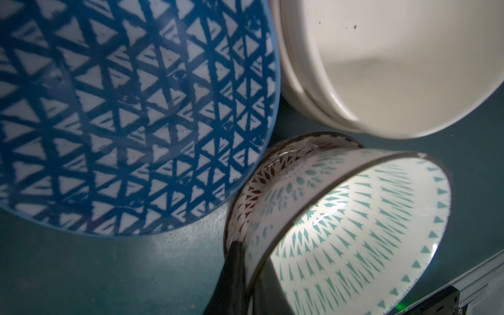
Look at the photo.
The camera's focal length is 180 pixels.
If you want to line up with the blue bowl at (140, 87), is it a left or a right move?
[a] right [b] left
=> b
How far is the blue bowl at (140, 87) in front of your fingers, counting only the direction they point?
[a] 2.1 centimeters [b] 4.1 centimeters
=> b
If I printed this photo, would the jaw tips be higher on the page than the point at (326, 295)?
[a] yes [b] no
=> a
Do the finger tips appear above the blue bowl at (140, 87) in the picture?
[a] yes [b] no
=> b
